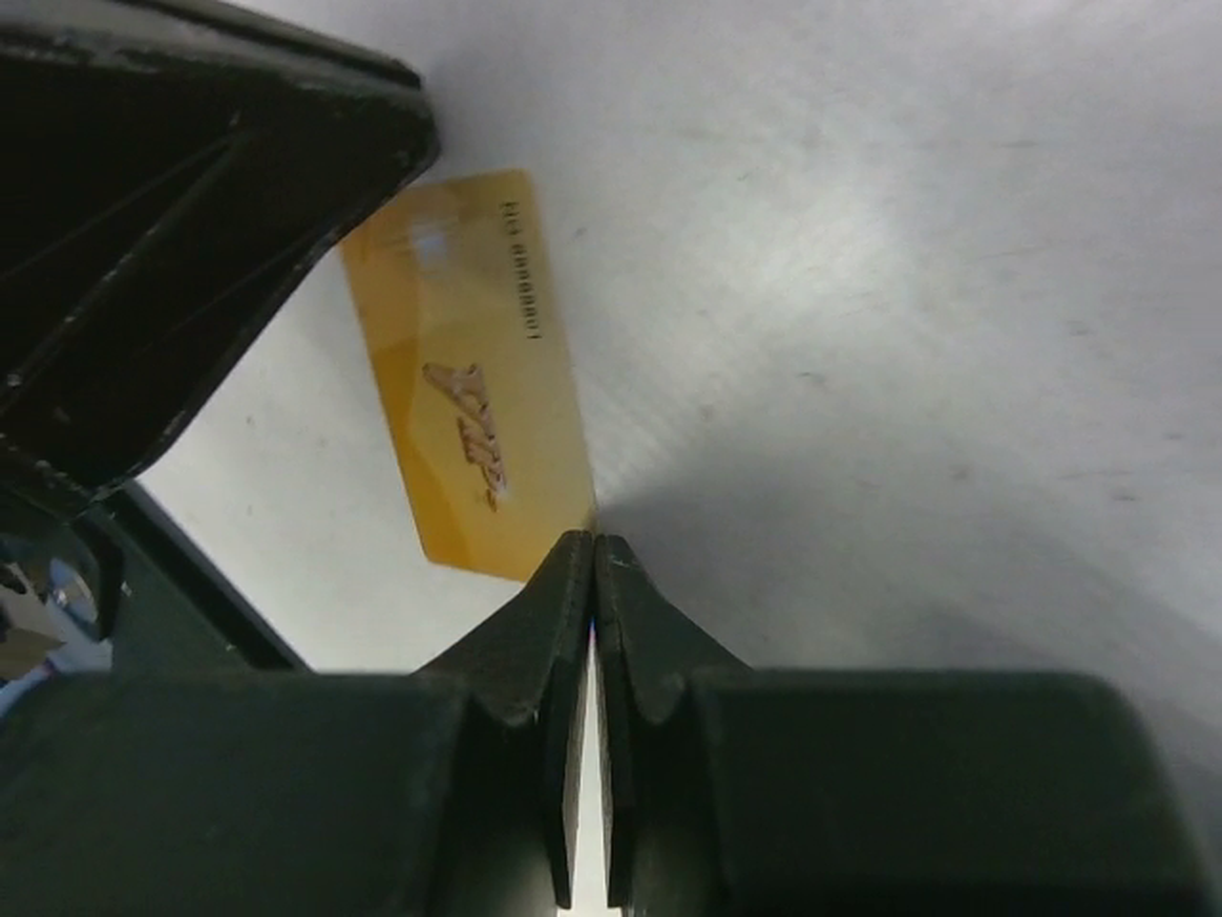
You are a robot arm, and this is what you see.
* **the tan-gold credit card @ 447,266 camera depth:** 14.4 cm
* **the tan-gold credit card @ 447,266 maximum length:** 8.5 cm
